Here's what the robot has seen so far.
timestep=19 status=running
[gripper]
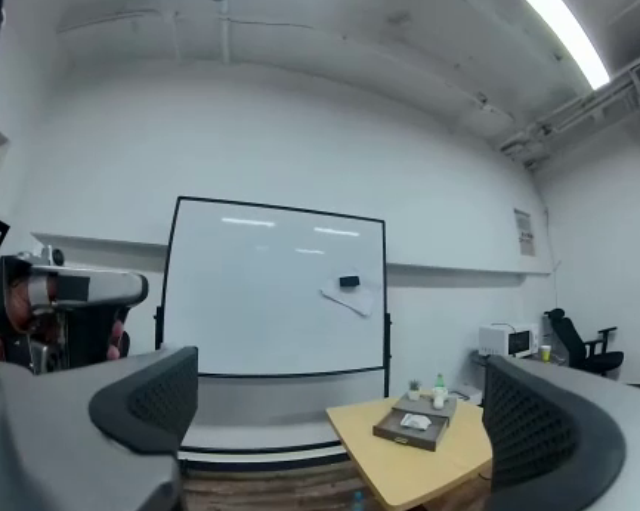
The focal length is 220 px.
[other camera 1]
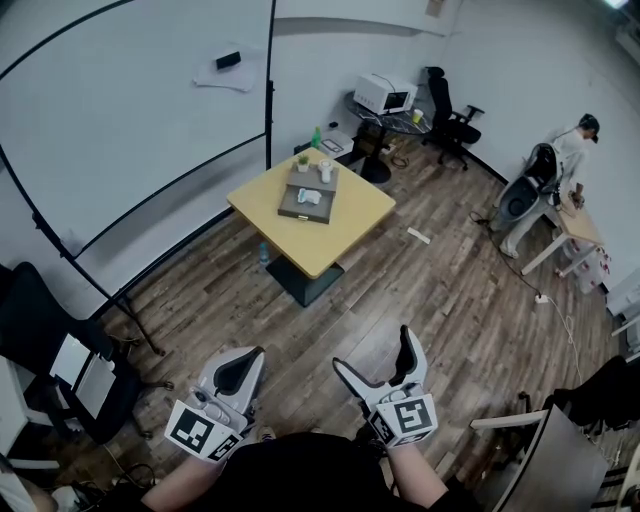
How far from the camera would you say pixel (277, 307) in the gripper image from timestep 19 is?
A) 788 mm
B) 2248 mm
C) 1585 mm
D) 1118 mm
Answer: D)
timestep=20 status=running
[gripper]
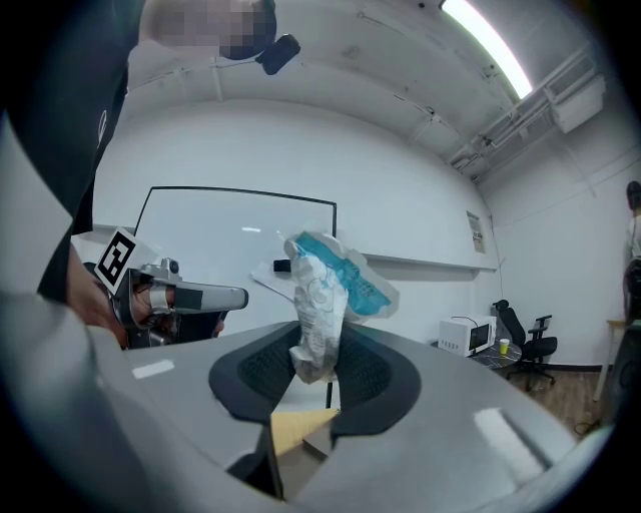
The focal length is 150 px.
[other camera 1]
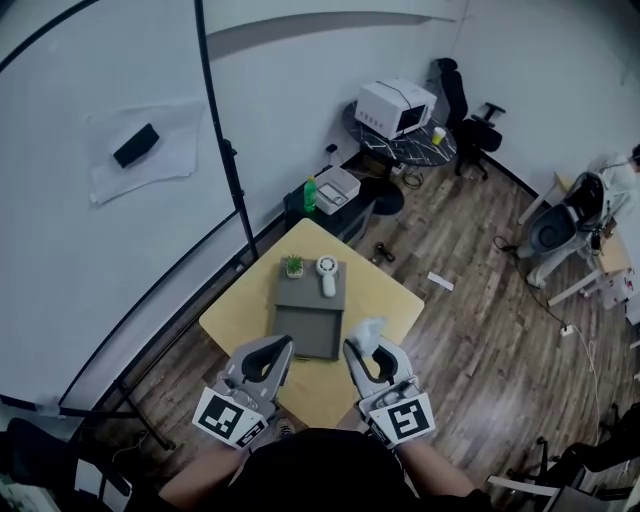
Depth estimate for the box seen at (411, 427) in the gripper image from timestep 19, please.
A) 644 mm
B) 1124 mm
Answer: A)
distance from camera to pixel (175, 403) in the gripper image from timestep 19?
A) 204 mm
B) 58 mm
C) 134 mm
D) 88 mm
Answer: D)
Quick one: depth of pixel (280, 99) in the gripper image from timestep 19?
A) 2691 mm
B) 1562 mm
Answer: B)
